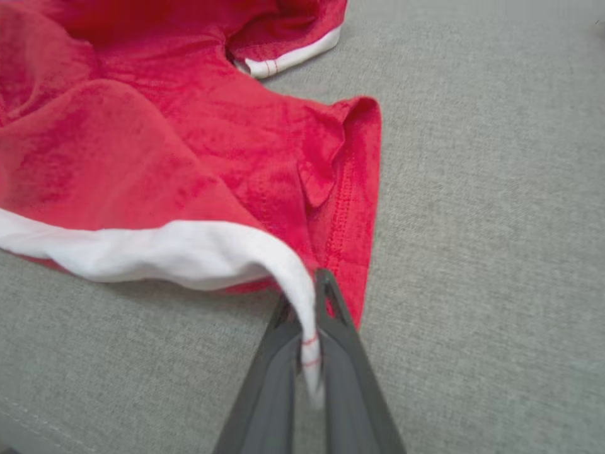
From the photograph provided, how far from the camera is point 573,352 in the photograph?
9.7 centimetres

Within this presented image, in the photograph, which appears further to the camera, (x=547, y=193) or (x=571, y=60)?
(x=571, y=60)

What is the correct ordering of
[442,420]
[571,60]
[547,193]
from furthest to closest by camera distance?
[571,60], [547,193], [442,420]

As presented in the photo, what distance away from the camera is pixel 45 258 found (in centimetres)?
13.7

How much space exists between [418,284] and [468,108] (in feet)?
0.34

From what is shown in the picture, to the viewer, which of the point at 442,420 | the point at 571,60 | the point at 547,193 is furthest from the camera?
the point at 571,60

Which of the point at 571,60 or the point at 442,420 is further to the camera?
the point at 571,60

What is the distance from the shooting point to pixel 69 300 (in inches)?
5.20

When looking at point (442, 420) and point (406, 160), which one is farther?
point (406, 160)

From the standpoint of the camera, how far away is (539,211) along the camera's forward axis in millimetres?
122

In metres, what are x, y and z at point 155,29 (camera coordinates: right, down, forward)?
(-0.077, -0.104, 0.160)

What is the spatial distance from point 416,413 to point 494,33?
0.764 ft

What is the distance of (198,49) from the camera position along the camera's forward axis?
16.6 centimetres

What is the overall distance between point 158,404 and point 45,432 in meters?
0.05

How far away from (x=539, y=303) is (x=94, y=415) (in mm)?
164

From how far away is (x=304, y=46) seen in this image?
186 mm

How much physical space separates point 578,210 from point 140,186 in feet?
0.56

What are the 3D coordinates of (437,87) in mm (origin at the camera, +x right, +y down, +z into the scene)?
(74, -77, 170)

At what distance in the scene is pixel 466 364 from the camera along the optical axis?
0.328ft

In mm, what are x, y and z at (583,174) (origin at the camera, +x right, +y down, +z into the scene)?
(122, -23, 130)

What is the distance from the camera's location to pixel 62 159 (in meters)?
0.13

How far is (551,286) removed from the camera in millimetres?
108

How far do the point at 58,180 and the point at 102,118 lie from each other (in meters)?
0.04
